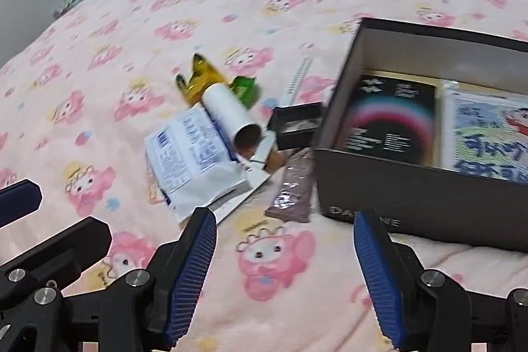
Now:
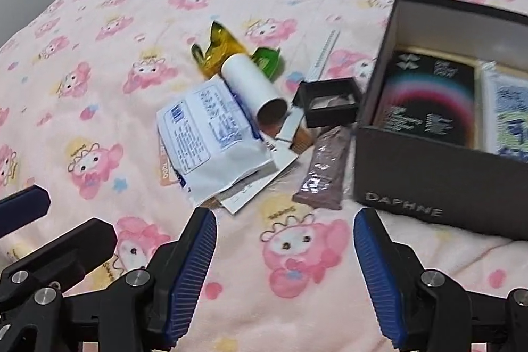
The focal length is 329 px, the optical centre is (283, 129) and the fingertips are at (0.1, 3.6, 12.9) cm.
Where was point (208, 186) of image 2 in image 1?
[190, 204]
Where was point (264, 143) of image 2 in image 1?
[240, 164]
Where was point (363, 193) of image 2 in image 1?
[328, 207]
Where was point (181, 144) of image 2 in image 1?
[167, 167]
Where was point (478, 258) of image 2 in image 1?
[437, 263]
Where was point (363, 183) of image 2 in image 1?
[325, 199]
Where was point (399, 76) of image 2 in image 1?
[362, 100]
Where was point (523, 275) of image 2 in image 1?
[482, 278]
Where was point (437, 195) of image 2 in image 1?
[395, 207]
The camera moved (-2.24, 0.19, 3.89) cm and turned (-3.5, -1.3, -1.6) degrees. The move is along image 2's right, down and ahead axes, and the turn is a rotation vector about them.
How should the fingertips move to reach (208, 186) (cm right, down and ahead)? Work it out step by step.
In image 1: (190, 204)
Lens distortion: too large to triangulate
Depth by eye ≈ 31.5 cm
Right of the camera ≈ -7.4 cm
Down from the camera ≈ 5.6 cm
Offset = (right, down, depth) - fingertips = (-7.4, 5.6, 31.5) - (0.1, 3.6, 12.9) = (-7.5, 2.0, 18.6) cm
Between the fingers? no
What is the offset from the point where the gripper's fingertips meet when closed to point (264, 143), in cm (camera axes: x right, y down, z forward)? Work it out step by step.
In image 1: (240, 164)
Lens distortion: small
Without the rotation = (240, 164) rotated by (3.5, 1.3, 1.6) degrees = (247, 143)
Parallax in x = 247 - 264 = -17 px
Pixels from centre = 247 - 283 = -36 px
Depth = (focal length · move right - pixels from centre · move ahead) / parallax = (329 · (-2.24) - (-36) · 3.89) / (-17) = (-736.96 - (-140.04)) / (-17) = -596.92 / (-17) = 35.1 cm
Right of the camera = (x - centre x) · depth / focal length = (264 - 283) · 35.1 / 329 = -2.0 cm
Down from the camera = (y - centre y) · depth / focal length = (143 - 129) · 35.1 / 329 = 1.5 cm
Offset = (right, down, depth) - fingertips = (-2.0, 1.5, 35.1) - (0.1, 3.6, 12.9) = (-2.1, -2.1, 22.2) cm
Between the fingers? no
